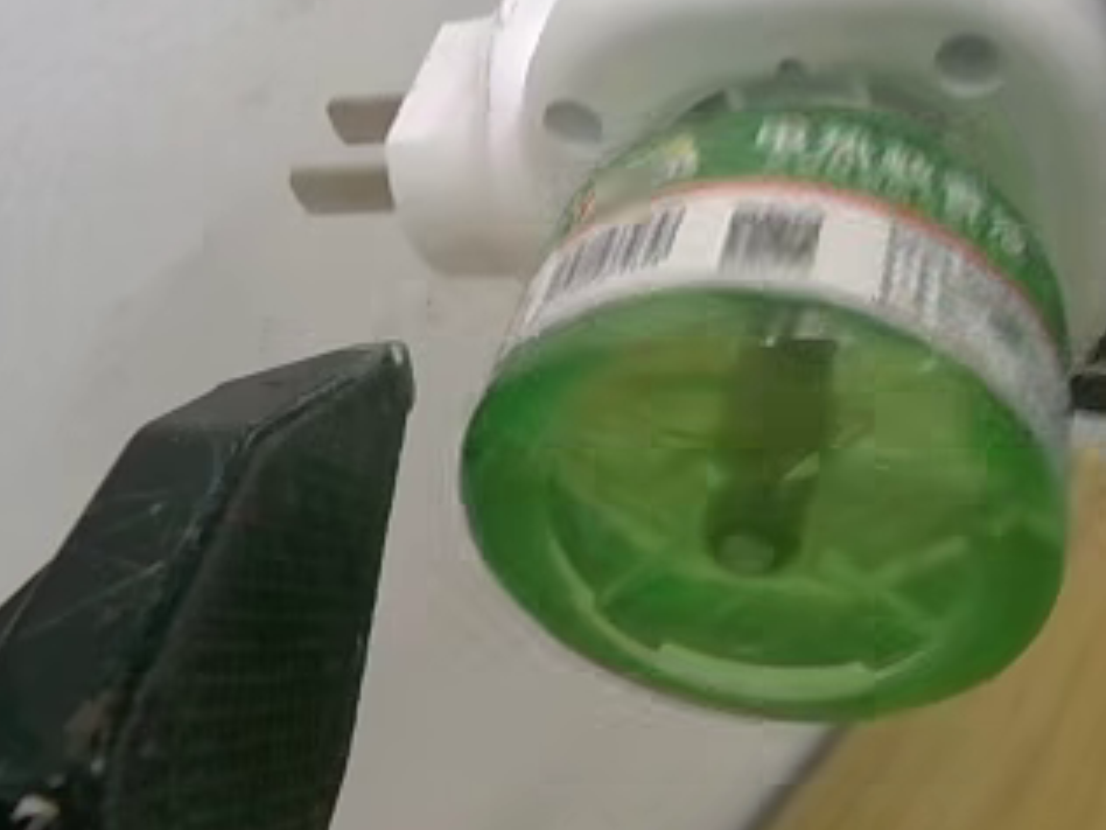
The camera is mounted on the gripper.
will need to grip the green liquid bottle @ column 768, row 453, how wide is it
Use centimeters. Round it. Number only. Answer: 4
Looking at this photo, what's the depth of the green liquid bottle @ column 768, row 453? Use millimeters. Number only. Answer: 91
